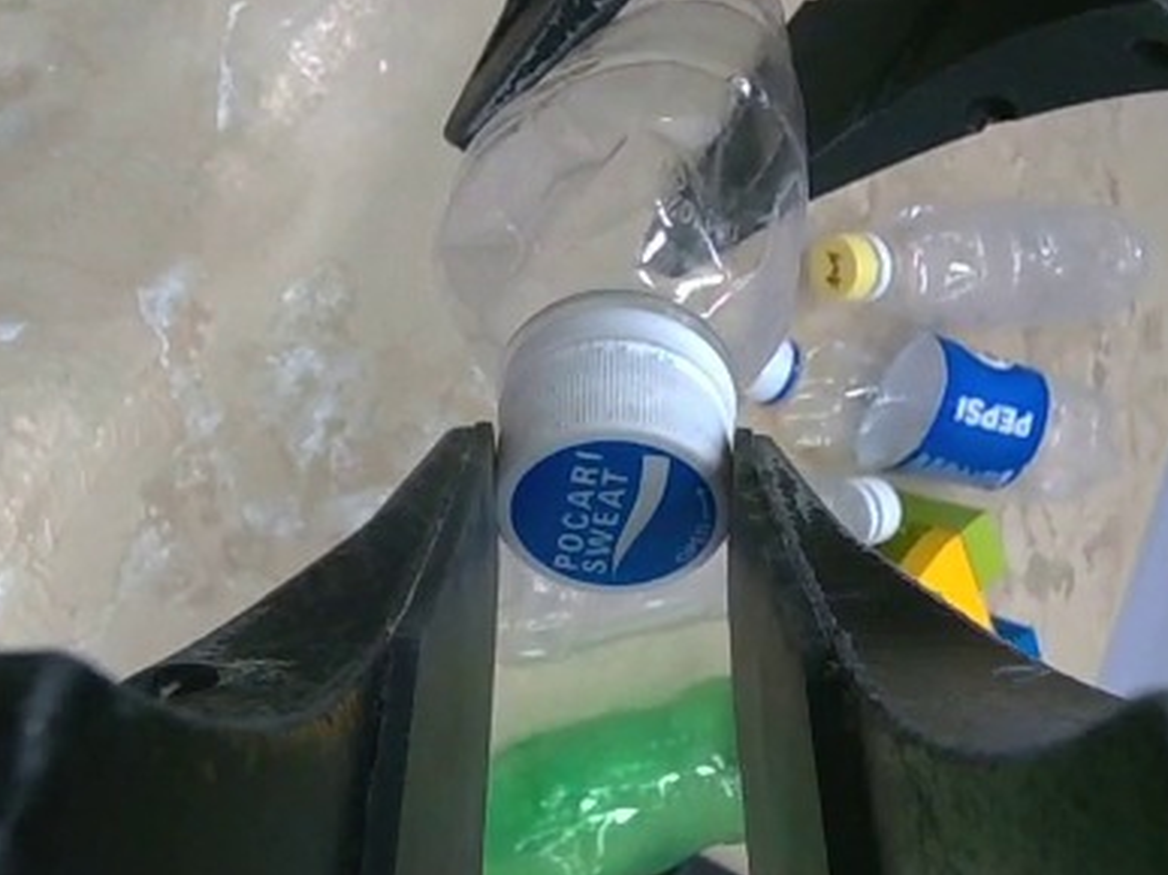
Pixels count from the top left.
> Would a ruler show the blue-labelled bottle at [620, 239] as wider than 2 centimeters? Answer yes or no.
yes
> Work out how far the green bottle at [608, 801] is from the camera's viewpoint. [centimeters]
about 42.0 centimeters
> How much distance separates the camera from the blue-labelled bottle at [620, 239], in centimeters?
about 16.0 centimeters
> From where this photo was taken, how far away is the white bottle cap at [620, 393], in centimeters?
about 13.7 centimeters
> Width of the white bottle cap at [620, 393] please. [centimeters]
about 2.7 centimeters
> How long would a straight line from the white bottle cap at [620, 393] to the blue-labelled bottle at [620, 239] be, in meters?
about 0.030 meters
